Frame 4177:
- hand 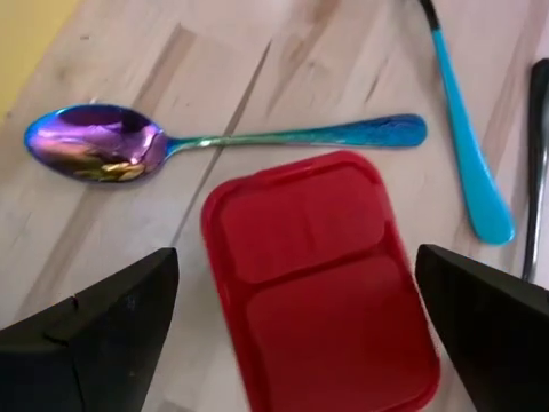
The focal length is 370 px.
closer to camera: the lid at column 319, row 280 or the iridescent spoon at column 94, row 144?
the lid
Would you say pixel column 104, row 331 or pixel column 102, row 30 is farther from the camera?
pixel column 102, row 30
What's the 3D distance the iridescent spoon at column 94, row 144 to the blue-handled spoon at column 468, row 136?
17.3 cm
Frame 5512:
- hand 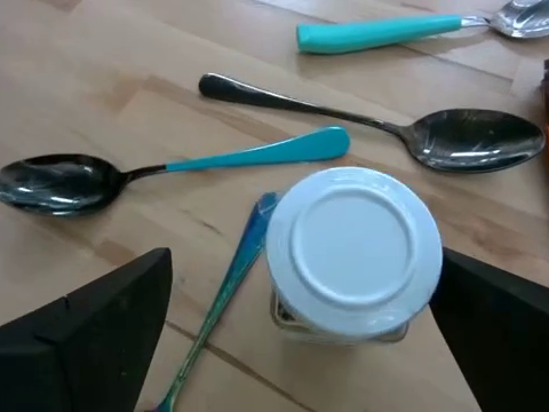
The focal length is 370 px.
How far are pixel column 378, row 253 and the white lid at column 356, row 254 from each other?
0.5 cm
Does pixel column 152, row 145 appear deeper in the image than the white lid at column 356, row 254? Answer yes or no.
yes
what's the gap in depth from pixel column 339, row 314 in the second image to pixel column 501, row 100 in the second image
14.6 cm
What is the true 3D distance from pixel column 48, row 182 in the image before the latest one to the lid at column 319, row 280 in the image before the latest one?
13.4 cm
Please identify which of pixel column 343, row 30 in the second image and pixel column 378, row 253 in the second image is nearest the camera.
pixel column 378, row 253 in the second image
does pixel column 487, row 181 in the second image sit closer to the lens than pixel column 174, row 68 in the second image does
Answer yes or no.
yes
